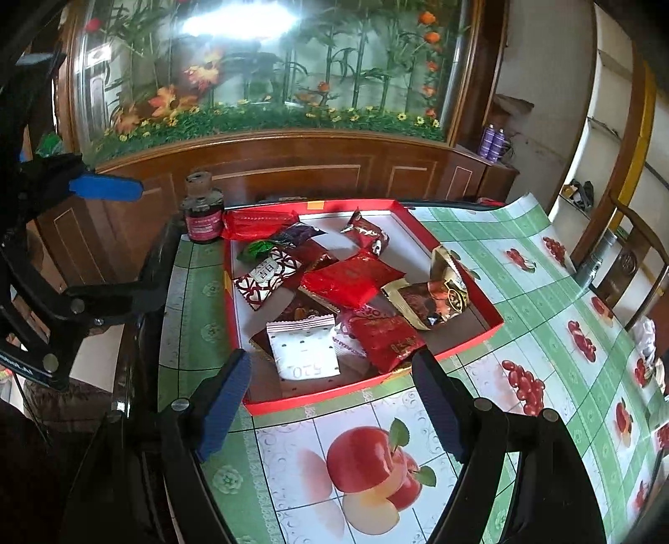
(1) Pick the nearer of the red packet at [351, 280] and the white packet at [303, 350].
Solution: The white packet is closer to the camera.
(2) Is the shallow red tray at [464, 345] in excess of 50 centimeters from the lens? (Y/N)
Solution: N
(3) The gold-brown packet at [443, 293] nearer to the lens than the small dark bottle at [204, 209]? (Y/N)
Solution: Y
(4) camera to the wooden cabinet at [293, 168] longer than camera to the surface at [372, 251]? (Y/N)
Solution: Y
